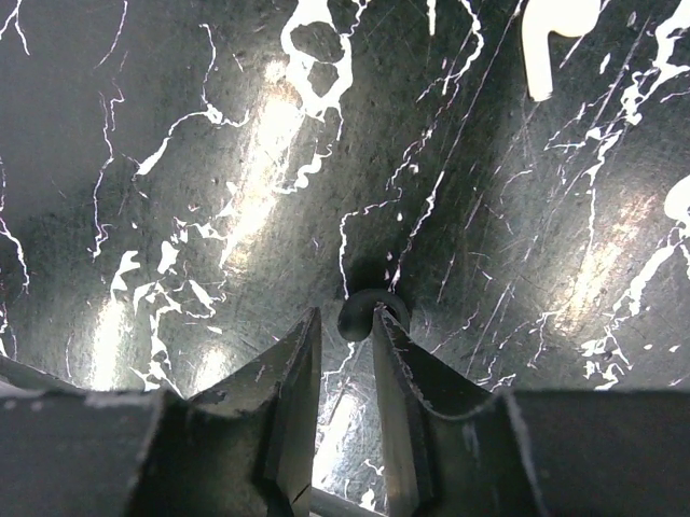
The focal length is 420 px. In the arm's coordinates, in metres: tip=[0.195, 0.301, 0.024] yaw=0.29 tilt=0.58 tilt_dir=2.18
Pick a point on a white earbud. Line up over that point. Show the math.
White earbud: at (571, 18)
Going straight down, the gripper lands at: (349, 307)
Gap right in the image: about 0.063 m
Gap up in the image: about 0.091 m
Image right, in the arm's axes = (cos(yaw), sin(yaw)) = (cos(0.29), sin(0.29)) = (0.958, 0.286)
Image up, in the arm's axes = (-sin(yaw), cos(yaw)) = (-0.286, 0.958)
Move = gap right * image right + gap up * image up = 0.063 * (0.958, 0.286) + 0.091 * (-0.286, 0.958) = (0.034, 0.105) m
New position = tip + move = (0.195, 0.301) + (0.034, 0.105) = (0.229, 0.406) m
Length of the move = sqrt(0.034^2 + 0.105^2) = 0.110 m
Lined up before the move (within 0.02 m)? 0.110 >= 0.02, so no
